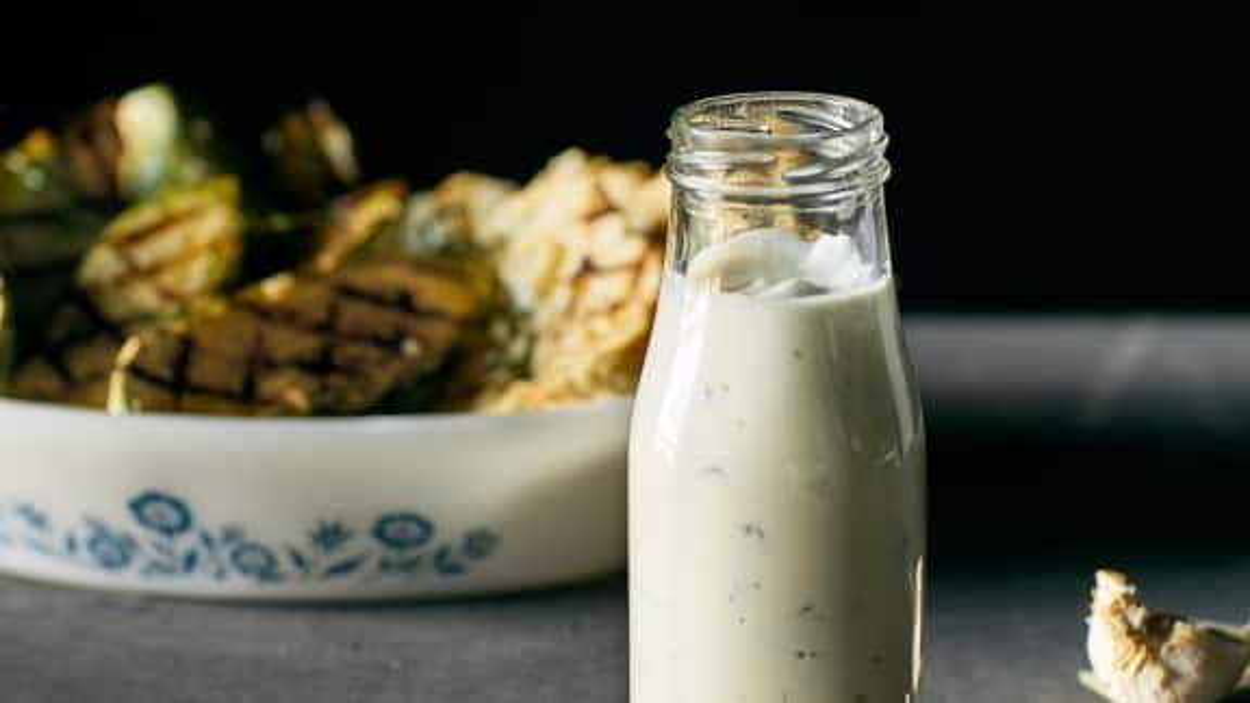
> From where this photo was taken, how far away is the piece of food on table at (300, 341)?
80.9 centimetres
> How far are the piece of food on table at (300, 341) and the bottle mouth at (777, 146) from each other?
20.7 centimetres
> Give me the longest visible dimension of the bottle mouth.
4.4 centimetres
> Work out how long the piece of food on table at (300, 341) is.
9.6 centimetres
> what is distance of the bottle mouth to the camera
64.1 centimetres
